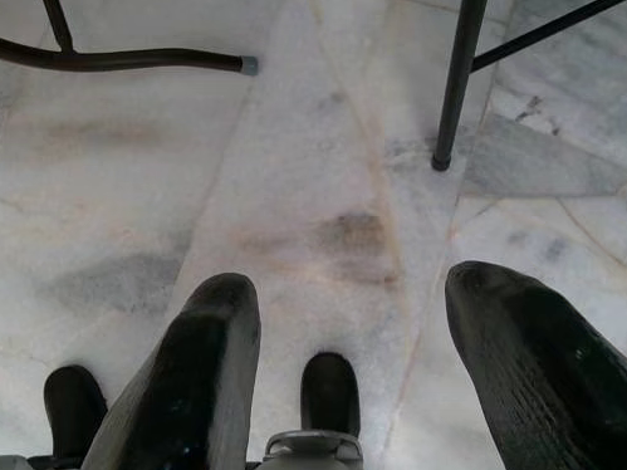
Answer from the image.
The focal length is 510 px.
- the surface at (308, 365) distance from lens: 641 mm
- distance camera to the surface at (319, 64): 715 mm
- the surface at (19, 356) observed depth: 661 mm
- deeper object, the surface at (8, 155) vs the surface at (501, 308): the surface at (8, 155)
